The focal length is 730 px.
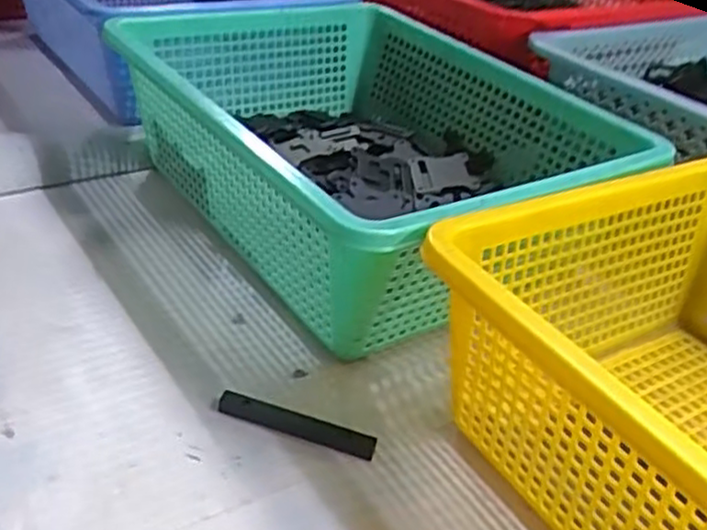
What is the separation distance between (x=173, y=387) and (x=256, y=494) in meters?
0.078

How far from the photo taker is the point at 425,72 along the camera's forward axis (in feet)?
1.751

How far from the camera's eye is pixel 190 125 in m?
0.426

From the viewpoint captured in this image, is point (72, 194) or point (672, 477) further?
point (72, 194)

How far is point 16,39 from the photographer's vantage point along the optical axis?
713 millimetres

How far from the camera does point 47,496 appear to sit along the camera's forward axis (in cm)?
29.9

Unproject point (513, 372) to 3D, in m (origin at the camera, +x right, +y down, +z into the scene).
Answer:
(0.063, 0.042, 0.292)

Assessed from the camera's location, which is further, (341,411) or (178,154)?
(178,154)

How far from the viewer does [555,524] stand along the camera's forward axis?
305mm

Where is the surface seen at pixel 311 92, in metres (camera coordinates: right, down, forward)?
(-0.034, -0.140, 0.595)

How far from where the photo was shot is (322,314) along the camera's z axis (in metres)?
0.378

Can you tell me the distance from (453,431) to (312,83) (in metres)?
0.336

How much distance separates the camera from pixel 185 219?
48.4cm

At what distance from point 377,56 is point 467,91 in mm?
101

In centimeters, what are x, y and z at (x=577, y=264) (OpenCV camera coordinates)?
(11.2, 0.0, 36.8)

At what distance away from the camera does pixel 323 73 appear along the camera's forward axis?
58.9 centimetres

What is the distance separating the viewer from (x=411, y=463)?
33.6 centimetres

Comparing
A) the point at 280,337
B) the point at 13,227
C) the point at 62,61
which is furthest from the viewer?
the point at 62,61

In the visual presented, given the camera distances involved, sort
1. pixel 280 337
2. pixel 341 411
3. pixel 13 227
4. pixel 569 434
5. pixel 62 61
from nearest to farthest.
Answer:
pixel 569 434 < pixel 341 411 < pixel 280 337 < pixel 13 227 < pixel 62 61

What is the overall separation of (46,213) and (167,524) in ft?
0.849

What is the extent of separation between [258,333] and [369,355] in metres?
0.061

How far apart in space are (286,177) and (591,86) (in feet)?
0.829

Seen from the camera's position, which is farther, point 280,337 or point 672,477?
point 280,337
